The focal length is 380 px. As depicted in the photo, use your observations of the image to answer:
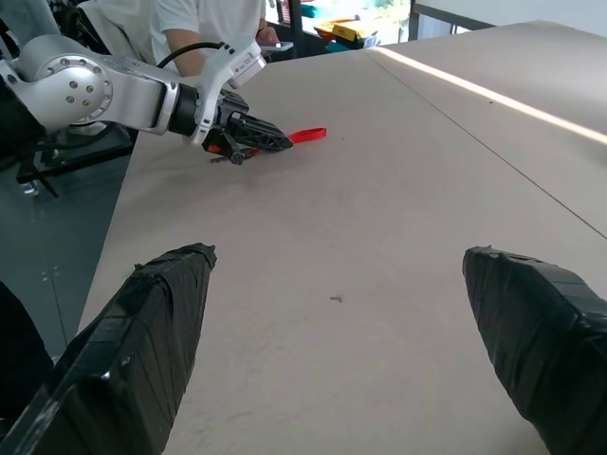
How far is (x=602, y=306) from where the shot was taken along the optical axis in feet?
0.21

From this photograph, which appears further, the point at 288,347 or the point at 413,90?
the point at 413,90

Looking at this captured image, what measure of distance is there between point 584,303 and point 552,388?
17 millimetres

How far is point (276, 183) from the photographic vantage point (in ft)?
1.25

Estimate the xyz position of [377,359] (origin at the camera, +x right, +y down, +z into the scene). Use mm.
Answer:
(46, 78, 219)

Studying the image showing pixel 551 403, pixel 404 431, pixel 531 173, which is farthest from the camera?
pixel 531 173

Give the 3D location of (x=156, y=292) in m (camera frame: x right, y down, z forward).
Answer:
(-0.026, 0.012, 0.069)

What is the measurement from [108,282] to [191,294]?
24.3 centimetres

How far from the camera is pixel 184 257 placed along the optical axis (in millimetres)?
87

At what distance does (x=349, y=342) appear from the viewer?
0.754ft

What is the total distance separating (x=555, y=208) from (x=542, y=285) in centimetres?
30.2

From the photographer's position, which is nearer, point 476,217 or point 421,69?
point 476,217

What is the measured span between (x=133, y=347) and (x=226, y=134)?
0.34 m

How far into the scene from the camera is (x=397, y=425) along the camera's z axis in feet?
0.62

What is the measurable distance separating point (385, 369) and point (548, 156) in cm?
30.7

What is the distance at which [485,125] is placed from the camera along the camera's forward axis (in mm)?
444

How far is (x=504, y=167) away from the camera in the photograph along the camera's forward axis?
1.217ft

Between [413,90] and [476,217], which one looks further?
[413,90]

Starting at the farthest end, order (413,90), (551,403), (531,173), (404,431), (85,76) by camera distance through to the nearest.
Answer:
(413,90) > (531,173) > (85,76) > (404,431) > (551,403)

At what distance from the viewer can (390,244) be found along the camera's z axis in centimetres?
29.5

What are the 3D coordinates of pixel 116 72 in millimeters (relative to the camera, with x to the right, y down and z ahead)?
(-147, -125, 297)

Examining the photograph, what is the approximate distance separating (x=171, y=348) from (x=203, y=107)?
0.992 ft

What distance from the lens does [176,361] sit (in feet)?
0.25
